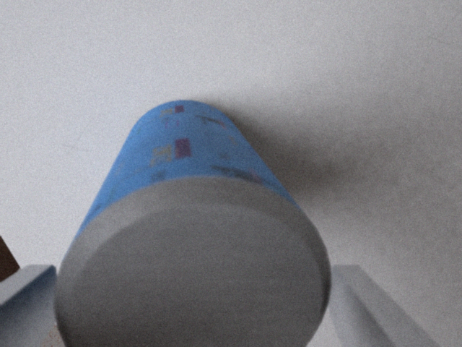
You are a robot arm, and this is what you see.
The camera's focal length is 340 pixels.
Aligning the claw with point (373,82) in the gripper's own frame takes 9 cm right and 6 cm up.
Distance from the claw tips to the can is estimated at 3 cm.
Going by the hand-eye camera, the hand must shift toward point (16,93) up.
